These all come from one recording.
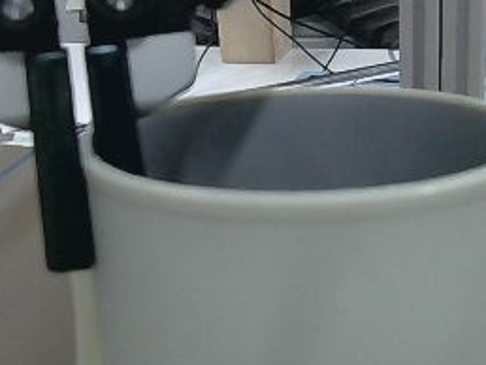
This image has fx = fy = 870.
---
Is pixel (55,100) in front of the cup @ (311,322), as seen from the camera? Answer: No
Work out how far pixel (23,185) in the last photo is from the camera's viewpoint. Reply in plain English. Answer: The estimated depth of pixel (23,185) in the last photo from the camera is 78.6 cm.
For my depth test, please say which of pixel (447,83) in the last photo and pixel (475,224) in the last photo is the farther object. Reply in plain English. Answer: Between pixel (447,83) in the last photo and pixel (475,224) in the last photo, the more distant from the lens is pixel (447,83) in the last photo.
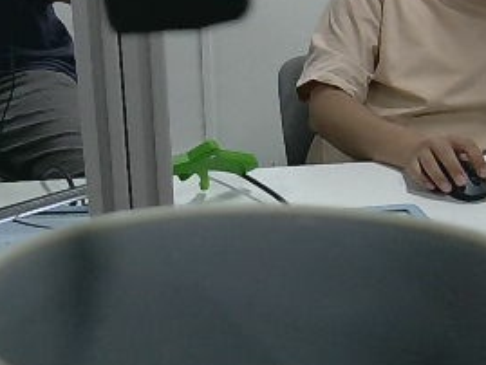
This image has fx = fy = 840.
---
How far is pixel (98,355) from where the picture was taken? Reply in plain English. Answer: The range from the camera to pixel (98,355) is 13.8 cm.
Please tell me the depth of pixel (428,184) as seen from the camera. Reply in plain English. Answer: Pixel (428,184) has a depth from the camera of 120.4 cm.
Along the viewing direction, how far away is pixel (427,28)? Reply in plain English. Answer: The depth of pixel (427,28) is 152.9 cm.
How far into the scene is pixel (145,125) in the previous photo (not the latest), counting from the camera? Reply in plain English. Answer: The camera sees pixel (145,125) in the previous photo (not the latest) at a depth of 18.3 cm.
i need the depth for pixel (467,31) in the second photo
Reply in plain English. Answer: The distance between the lens and pixel (467,31) in the second photo is 153.6 cm.
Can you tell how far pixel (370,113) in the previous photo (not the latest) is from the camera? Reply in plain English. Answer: The estimated depth of pixel (370,113) in the previous photo (not the latest) from the camera is 19.6 cm.
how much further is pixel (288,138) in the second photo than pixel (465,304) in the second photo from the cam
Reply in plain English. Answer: Compared with pixel (465,304) in the second photo, pixel (288,138) in the second photo is farther from the lens by 155.9 cm.
